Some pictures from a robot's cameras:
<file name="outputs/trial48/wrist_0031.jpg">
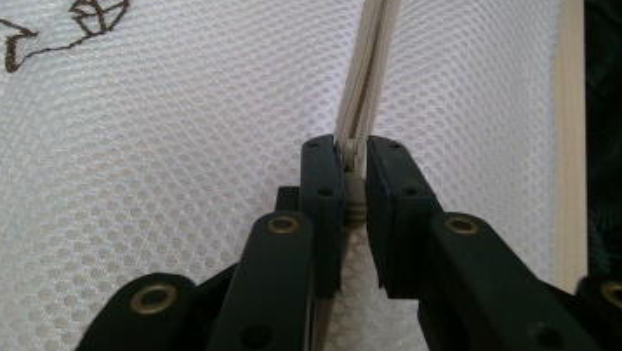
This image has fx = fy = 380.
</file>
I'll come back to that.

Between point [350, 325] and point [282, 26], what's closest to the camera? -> Point [350, 325], I think.
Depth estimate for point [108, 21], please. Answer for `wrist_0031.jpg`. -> It's roughly 0.143 m from the lens.
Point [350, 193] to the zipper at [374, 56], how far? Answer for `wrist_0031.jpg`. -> About 0.069 m, straight-line.
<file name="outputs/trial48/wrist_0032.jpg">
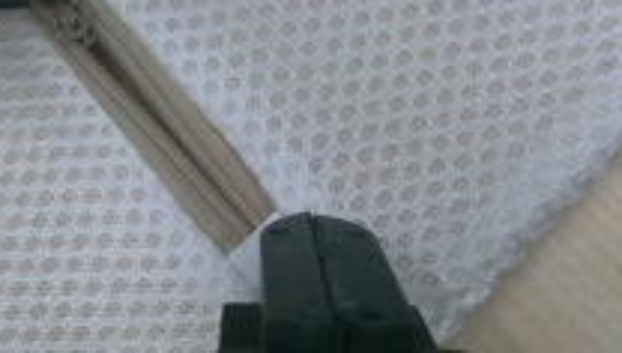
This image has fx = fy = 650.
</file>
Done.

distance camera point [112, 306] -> Its depth is about 0.110 m.
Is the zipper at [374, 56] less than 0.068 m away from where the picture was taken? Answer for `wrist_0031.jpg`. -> no
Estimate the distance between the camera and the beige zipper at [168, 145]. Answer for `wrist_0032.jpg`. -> Roughly 0.116 m.
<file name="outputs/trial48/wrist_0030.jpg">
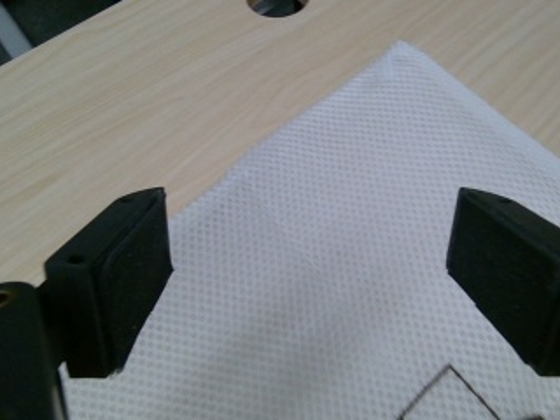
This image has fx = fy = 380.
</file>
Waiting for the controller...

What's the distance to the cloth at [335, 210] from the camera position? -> About 0.211 m.
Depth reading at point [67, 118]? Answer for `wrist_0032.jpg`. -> I'd say 0.118 m.
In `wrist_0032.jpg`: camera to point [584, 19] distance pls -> The camera is 0.116 m from point [584, 19].
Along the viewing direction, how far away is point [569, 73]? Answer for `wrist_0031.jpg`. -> Maybe 0.166 m.
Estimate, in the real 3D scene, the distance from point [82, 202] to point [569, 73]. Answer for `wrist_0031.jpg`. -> Estimated: 0.204 m.
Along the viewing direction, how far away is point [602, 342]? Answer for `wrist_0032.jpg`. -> It's roughly 0.108 m from the lens.
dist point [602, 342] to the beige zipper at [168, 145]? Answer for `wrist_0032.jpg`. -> Roughly 0.080 m in a straight line.
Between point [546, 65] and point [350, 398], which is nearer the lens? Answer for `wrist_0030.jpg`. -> Point [350, 398] is nearer.
